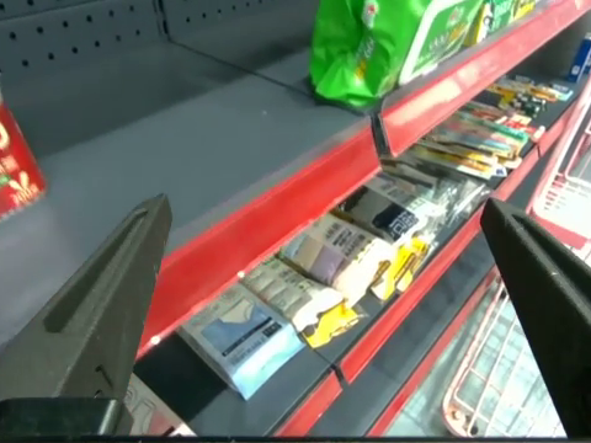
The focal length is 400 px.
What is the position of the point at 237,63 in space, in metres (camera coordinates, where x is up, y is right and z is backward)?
(0.165, -0.061, -0.425)

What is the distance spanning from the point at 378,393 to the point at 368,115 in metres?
0.805

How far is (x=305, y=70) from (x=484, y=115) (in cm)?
90.7

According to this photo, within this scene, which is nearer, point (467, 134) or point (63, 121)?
point (63, 121)

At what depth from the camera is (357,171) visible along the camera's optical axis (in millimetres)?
323

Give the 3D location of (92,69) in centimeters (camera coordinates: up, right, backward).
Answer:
(15.7, -21.0, -42.2)

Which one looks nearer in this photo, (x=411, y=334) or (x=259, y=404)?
(x=259, y=404)

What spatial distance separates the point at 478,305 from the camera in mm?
1134

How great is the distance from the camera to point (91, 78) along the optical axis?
404 millimetres

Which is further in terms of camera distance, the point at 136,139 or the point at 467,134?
the point at 467,134

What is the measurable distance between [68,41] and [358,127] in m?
0.321

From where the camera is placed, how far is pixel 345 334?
0.643m

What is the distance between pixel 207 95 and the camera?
368 millimetres

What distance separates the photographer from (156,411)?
50.9 cm

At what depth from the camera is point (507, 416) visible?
39.22 inches

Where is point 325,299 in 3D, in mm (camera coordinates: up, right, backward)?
(-125, 48, -643)

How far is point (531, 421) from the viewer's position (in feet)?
3.247

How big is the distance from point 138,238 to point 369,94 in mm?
266

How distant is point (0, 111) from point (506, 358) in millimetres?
1238

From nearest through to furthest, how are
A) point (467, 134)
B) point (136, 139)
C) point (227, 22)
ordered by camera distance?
point (136, 139)
point (227, 22)
point (467, 134)

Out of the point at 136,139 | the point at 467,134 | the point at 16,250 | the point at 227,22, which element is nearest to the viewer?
the point at 16,250

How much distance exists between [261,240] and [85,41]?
32.8cm

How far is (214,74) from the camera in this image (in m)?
0.403
